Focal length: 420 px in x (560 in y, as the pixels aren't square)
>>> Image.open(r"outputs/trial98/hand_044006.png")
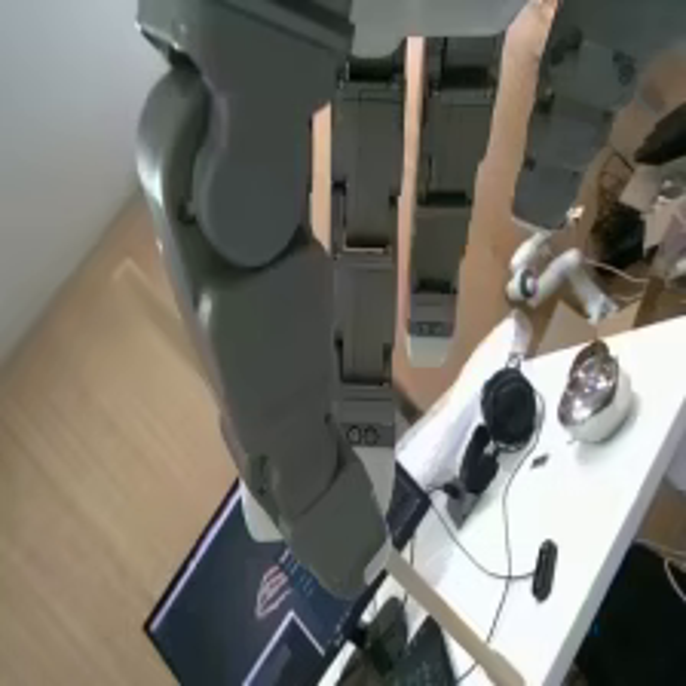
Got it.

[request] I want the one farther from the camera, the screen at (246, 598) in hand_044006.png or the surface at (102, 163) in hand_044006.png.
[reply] the surface at (102, 163) in hand_044006.png
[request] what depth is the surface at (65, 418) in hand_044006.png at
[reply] 252 cm
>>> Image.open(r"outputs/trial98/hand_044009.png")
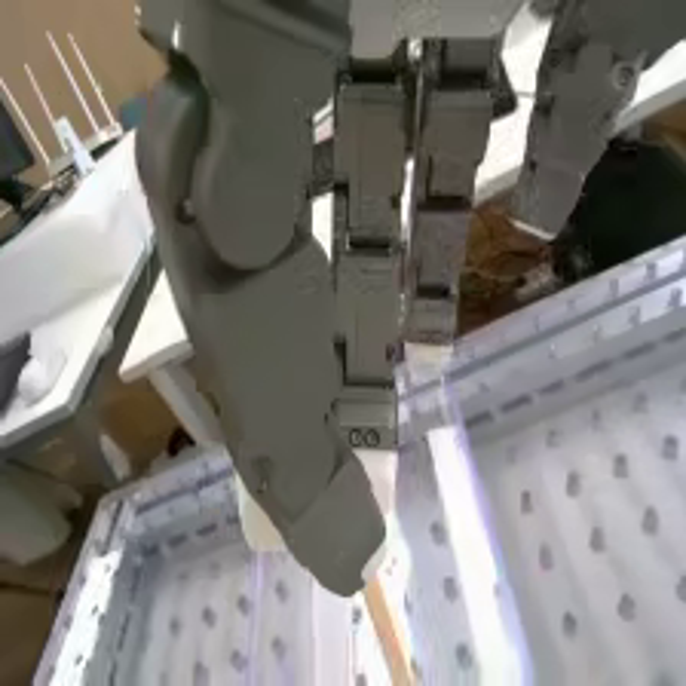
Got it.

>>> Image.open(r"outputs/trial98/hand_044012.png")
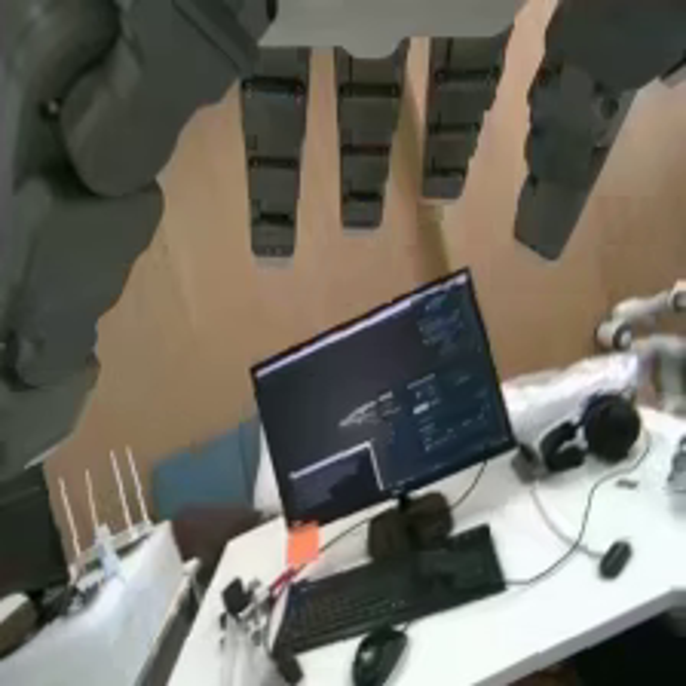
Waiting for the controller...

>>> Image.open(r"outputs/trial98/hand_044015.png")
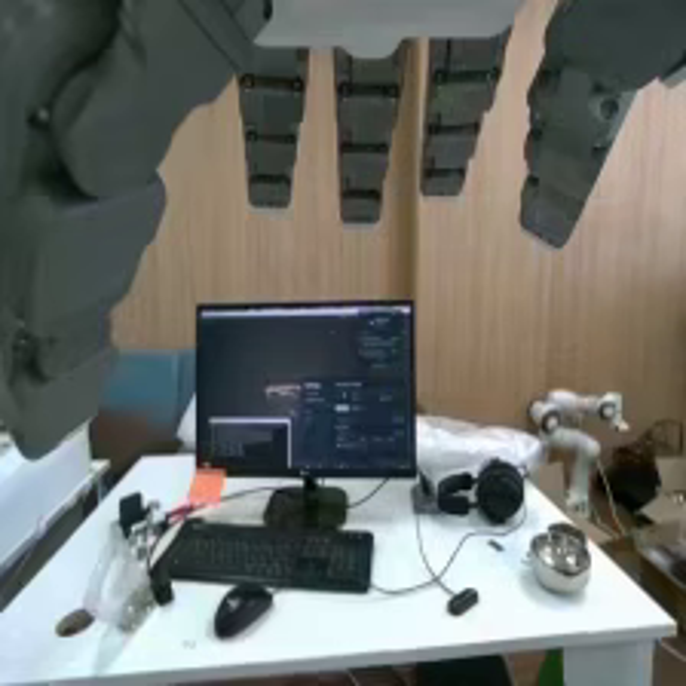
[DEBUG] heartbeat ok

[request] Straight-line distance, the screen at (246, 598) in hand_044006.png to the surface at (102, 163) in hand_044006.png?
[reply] 202 cm
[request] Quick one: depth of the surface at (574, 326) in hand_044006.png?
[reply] 200 cm
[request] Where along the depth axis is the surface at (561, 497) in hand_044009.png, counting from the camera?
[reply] 22 cm
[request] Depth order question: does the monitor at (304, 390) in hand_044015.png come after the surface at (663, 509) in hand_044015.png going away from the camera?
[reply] nope
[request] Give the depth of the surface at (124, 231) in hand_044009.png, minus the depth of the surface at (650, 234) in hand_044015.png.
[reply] -198 cm
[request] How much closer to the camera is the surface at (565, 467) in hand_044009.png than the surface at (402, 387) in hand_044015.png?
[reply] 80 cm
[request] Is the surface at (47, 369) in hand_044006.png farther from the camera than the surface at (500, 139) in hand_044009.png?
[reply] yep
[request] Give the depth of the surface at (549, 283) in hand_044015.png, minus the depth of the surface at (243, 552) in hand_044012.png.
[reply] 156 cm
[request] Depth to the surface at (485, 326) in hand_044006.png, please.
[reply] 260 cm
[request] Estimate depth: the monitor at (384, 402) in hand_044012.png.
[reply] 97 cm
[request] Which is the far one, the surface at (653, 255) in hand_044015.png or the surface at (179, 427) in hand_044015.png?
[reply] the surface at (653, 255) in hand_044015.png
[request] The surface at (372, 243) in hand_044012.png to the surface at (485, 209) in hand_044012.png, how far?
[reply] 71 cm
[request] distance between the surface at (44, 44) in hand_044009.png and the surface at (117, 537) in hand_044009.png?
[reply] 281 cm
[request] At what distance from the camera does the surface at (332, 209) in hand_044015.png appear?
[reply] 274 cm
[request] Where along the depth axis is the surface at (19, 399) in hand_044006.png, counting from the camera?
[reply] 250 cm
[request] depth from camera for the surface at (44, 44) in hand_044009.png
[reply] 230 cm
